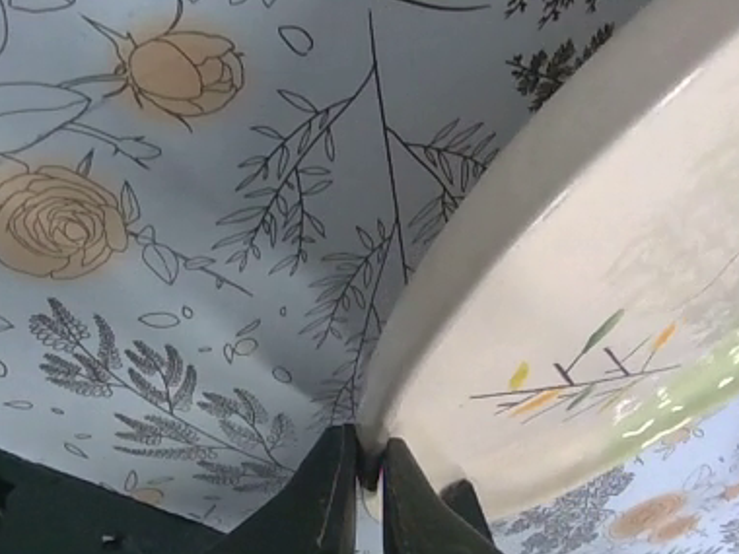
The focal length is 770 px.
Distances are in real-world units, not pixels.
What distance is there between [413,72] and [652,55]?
6.0 centimetres

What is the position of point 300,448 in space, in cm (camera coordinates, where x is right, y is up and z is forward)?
(-2.1, -5.1, 22.5)

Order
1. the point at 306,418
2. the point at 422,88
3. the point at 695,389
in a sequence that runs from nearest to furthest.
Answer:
1. the point at 422,88
2. the point at 306,418
3. the point at 695,389

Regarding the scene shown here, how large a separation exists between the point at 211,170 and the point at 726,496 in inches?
13.35

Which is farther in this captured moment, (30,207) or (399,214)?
(399,214)

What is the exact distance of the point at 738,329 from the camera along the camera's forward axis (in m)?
0.222

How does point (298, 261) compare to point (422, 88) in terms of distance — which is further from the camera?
point (298, 261)

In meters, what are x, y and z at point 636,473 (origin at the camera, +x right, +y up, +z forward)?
(0.114, -0.084, 0.318)

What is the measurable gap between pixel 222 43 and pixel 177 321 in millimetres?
67

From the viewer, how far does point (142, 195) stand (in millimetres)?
147

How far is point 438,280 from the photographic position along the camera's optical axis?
0.118m

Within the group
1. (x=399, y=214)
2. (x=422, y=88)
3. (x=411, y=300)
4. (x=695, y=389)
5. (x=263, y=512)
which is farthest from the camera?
(x=695, y=389)

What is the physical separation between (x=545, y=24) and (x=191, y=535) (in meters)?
0.187

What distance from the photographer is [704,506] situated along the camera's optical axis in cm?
38.0

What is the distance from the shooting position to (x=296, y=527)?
9.3cm

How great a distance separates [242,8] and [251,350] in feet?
0.282

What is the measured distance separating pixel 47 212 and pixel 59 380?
0.048 m

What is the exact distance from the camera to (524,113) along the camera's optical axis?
0.163 m

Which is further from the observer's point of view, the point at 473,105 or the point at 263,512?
the point at 473,105

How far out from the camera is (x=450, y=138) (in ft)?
0.530

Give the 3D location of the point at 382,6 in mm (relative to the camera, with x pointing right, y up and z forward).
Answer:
(2, 46, 137)

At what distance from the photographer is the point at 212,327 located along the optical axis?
0.178 meters

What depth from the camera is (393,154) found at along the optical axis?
0.160m
